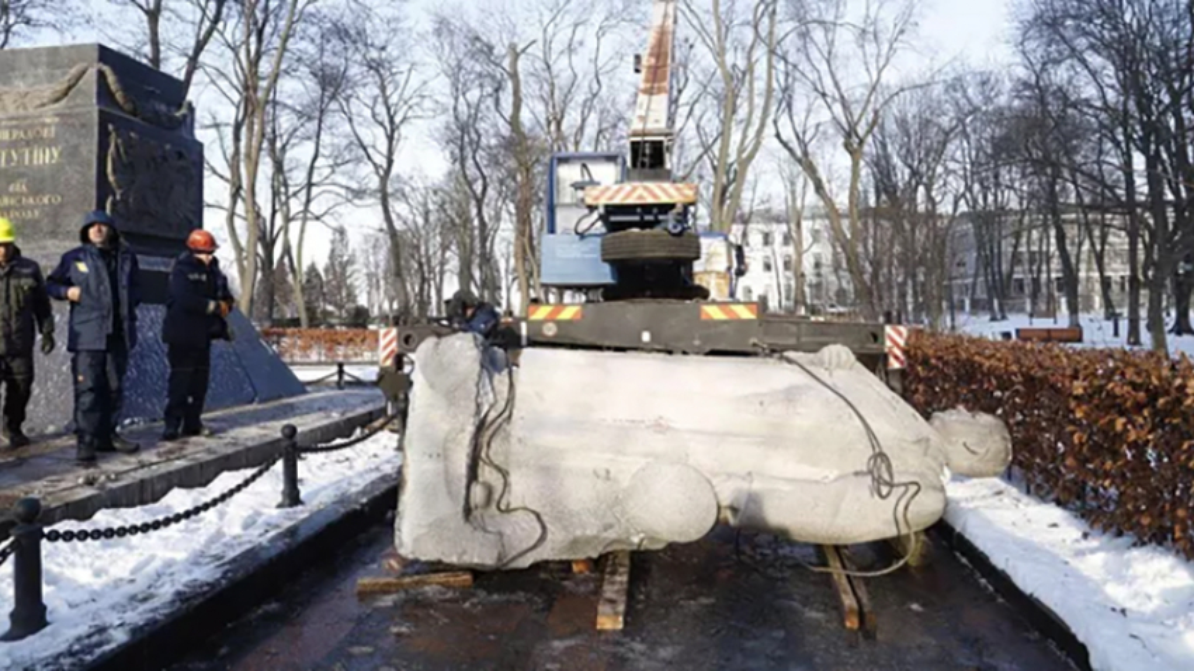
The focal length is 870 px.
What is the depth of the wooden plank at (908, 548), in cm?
539.1
